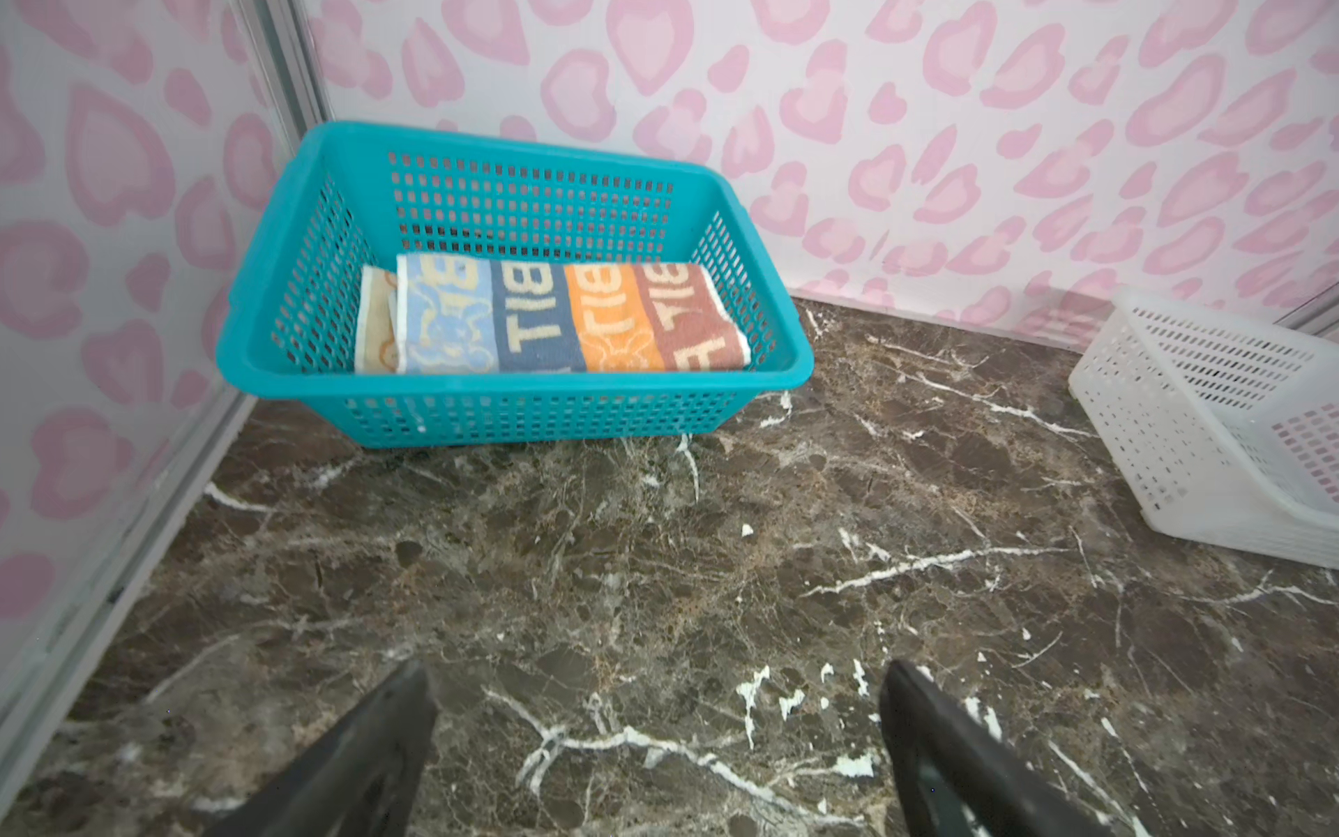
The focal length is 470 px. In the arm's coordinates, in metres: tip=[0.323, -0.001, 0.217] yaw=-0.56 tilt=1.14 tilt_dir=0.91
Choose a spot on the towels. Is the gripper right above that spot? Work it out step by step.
Towels: at (565, 319)
Spot straight below the gripper: (563, 769)
Offset right in the picture ≈ -0.031 m
Offset up in the picture ≈ 0.281 m
Picture right, in the arm's axes = (cos(yaw), sin(yaw)) = (cos(-0.56), sin(-0.56)) = (0.847, -0.531)
Picture up, in the arm's axes = (-sin(yaw), cos(yaw)) = (0.531, 0.847)
Move = offset right × picture right + offset up × picture up = -0.031 × (0.847, -0.531) + 0.281 × (0.531, 0.847) = (0.123, 0.254) m
Target = tip + move = (0.323, -0.001) + (0.123, 0.254) = (0.446, 0.253) m
Length of the move = √(0.123² + 0.254²) = 0.282 m
Lined up (within 0.02 m)? 0.282 ≥ 0.02, so no
